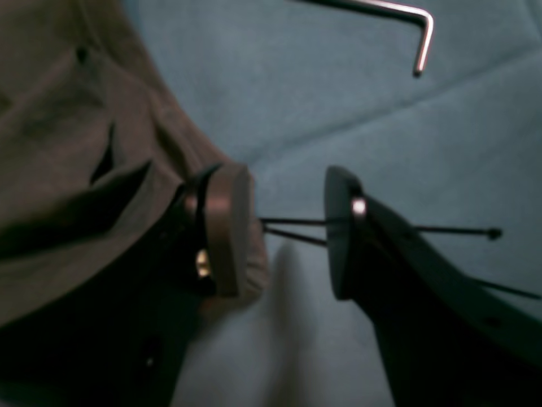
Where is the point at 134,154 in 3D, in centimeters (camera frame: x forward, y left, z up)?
(15.0, 6.5, 2.3)

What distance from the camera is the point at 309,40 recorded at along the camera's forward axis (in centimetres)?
16.0

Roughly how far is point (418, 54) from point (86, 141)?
17.0 centimetres

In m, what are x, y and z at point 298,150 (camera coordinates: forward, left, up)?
(0.163, -0.015, 0.028)

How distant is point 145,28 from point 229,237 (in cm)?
14.0

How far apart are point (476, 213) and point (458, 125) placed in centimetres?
4.8

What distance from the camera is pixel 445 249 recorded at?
0.530ft

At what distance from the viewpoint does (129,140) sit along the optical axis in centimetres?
15.0

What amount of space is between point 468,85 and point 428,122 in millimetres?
28

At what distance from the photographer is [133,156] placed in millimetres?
149

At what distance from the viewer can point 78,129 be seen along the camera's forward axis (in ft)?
0.493

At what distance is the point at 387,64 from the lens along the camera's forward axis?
158mm

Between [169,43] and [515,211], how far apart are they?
204 mm

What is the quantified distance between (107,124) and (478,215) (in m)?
0.193

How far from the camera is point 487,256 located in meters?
0.160

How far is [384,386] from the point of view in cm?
16.6

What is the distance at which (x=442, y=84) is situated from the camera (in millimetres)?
157

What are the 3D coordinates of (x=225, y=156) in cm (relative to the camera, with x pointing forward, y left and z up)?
(16.3, 2.3, 2.4)
